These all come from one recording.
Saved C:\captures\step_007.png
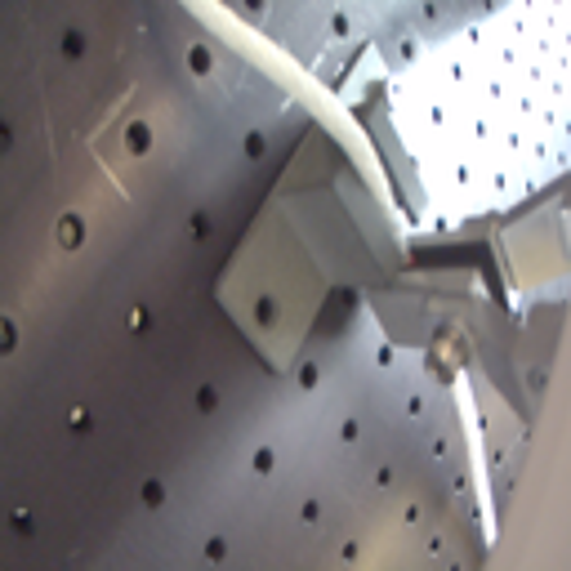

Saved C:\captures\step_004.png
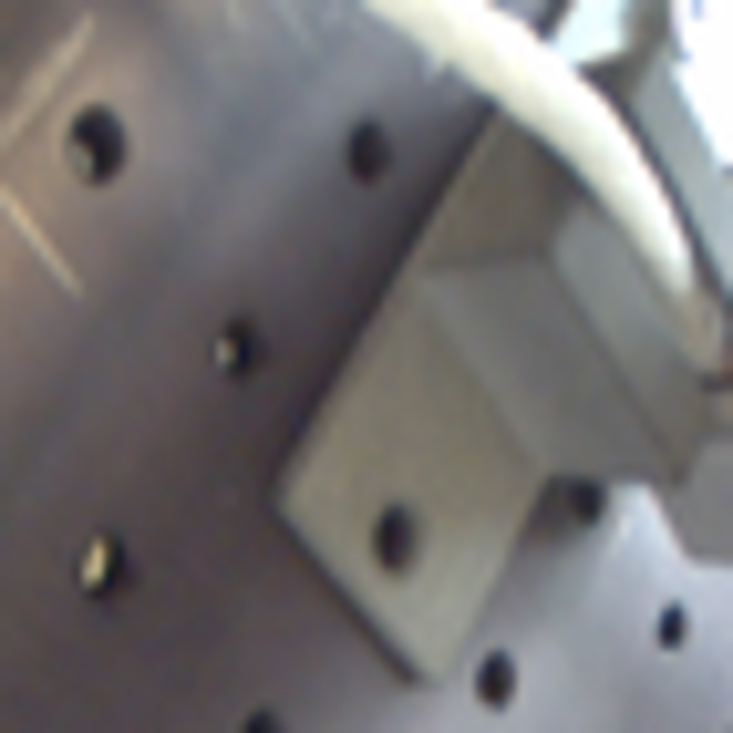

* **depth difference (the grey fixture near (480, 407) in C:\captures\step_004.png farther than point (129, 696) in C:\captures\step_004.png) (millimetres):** 21
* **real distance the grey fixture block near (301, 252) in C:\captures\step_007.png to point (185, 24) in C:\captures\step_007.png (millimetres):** 60
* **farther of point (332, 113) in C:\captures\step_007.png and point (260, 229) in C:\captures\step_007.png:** point (260, 229) in C:\captures\step_007.png
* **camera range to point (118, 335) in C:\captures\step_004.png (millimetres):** 118
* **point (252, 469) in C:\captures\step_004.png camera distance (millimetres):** 126
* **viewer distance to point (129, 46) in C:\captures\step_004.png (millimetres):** 118
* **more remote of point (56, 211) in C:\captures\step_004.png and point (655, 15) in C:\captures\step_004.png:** point (655, 15) in C:\captures\step_004.png
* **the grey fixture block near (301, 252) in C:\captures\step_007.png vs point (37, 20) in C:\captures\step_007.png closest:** point (37, 20) in C:\captures\step_007.png
